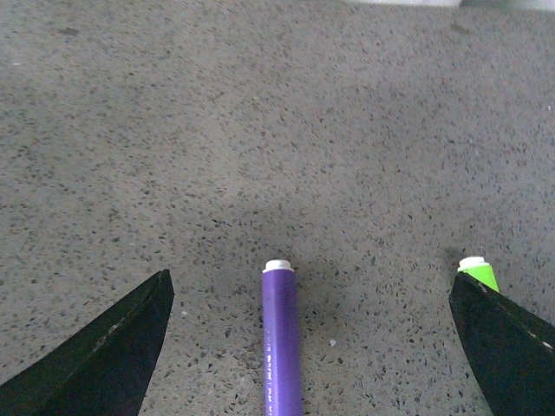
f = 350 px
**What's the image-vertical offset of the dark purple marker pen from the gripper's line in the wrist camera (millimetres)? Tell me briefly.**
Around 58mm down, I think.

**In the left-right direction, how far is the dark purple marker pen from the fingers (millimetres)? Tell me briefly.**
Approximately 7mm left.

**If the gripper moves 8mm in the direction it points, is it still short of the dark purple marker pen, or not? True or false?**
True

